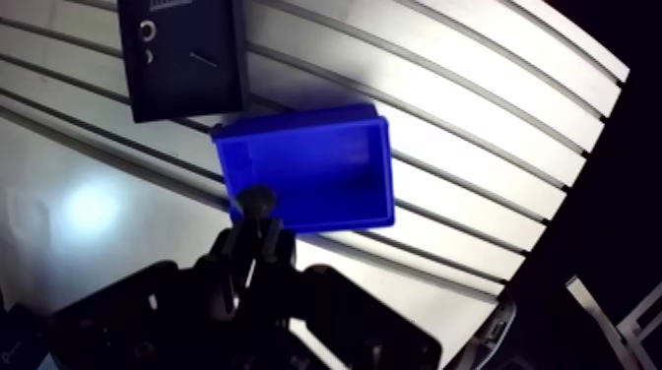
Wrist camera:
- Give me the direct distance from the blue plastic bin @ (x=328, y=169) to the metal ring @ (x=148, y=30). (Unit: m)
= 0.246
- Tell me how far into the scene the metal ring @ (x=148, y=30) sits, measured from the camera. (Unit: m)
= 0.335
